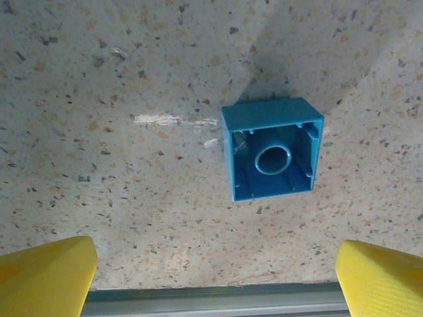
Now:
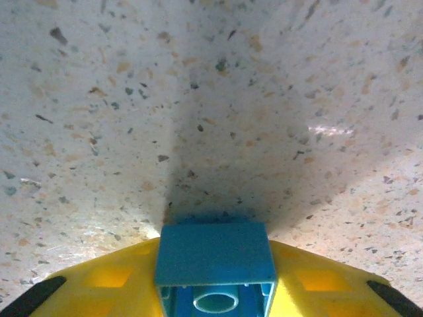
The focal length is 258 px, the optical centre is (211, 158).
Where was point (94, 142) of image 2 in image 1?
[182, 10]
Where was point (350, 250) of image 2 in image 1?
[367, 143]
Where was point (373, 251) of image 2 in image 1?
[385, 145]
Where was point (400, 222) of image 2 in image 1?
[408, 111]
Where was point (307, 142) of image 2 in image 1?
[344, 19]
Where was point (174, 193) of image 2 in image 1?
[236, 69]
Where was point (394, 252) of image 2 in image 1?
[402, 147]
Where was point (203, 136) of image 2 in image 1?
[268, 9]
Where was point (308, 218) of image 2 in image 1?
[338, 103]
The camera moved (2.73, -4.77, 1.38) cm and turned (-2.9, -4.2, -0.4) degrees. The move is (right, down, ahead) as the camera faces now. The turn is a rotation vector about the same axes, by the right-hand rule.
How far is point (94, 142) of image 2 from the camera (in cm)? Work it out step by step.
Same point in image 1: (182, 10)
Lens distortion: small
Without the rotation = (182, 10) rotated by (2.9, 4.2, 0.4) degrees = (202, -7)
Disparity in y = -7 - 142 = -149 px
Pixels from centre = -7 - 158 = -165 px
Depth = (focal length * move down - pixels from centre * move ahead) / disparity = (258 * (-4.77) - (-165) * 1.38) / (-149) = (-1230.66 - (-227.7)) / (-149) = -1002.96 / (-149) = 6.7 cm
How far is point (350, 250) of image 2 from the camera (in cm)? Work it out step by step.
Same point in image 1: (367, 143)
Lens distortion: small
Without the rotation = (367, 143) rotated by (2.9, 4.2, 0.4) degrees = (395, 130)
Disparity in y = 130 - 250 = -120 px
Pixels from centre = 130 - 158 = -28 px
Depth = (focal length * move down - pixels from centre * move ahead) / disparity = (258 * (-4.77) - (-28) * 1.38) / (-120) = (-1230.66 - (-38.64)) / (-120) = -1192.02 / (-120) = 9.9 cm
